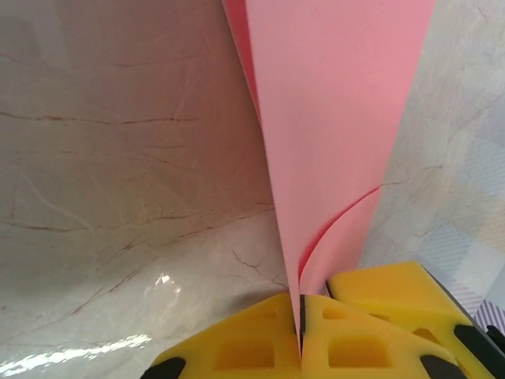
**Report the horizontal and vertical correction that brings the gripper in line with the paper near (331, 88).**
0 inches right / 2 inches up

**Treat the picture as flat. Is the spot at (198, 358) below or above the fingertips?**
below

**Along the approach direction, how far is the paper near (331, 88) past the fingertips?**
2 inches

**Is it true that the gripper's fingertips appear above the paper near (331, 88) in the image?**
no

